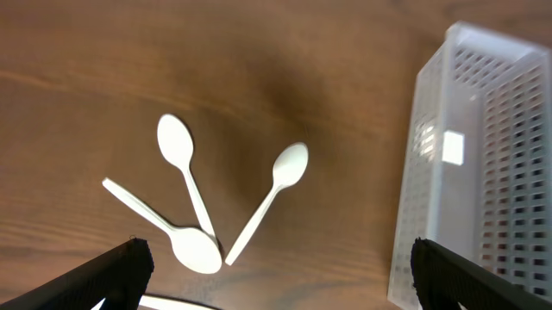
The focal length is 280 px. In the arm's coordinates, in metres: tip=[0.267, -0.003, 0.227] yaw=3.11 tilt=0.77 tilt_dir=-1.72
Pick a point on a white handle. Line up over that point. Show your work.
White handle: pixel (250, 228)
Spot straight below the gripper: (251, 246)
Offset right in the picture: about -0.002 m
Offset up in the picture: about 0.020 m
Picture right, in the arm's axes = (cos(yaw), sin(yaw)) = (cos(3.11), sin(3.11)) = (-1.000, 0.032)
Picture up, in the arm's axes = (-sin(yaw), cos(yaw)) = (-0.032, -1.000)
Move = offset right * picture right + offset up * picture up = -0.002 * (-1.000, 0.032) + 0.020 * (-0.032, -1.000) = (0.001, -0.020) m
Target = tip + move = (0.267, -0.003) + (0.001, -0.020) = (0.268, -0.023) m
Length of the move = sqrt(0.001^2 + (-0.020)^2) = 0.02002 m
Lined up before the move (within 0.02 m)? 0.02002 >= 0.02, so no
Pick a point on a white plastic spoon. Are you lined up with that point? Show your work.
White plastic spoon: pixel (290, 164)
Spot straight below the gripper: (251, 246)
Offset right in the picture: about 0.045 m
Offset up in the picture: about 0.099 m
Picture right, in the arm's axes = (cos(yaw), sin(yaw)) = (cos(3.11), sin(3.11)) = (-1.000, 0.032)
Picture up, in the arm's axes = (-sin(yaw), cos(yaw)) = (-0.032, -1.000)
Move = offset right * picture right + offset up * picture up = 0.045 * (-1.000, 0.032) + 0.099 * (-0.032, -1.000) = (-0.048, -0.098) m
Target = tip + move = (0.267, -0.003) + (-0.048, -0.098) = (0.219, -0.101) m
Length of the move = sqrt((-0.048)^2 + (-0.098)^2) = 0.109 m
Lined up (within 0.02 m)? 0.109 >= 0.02, so no
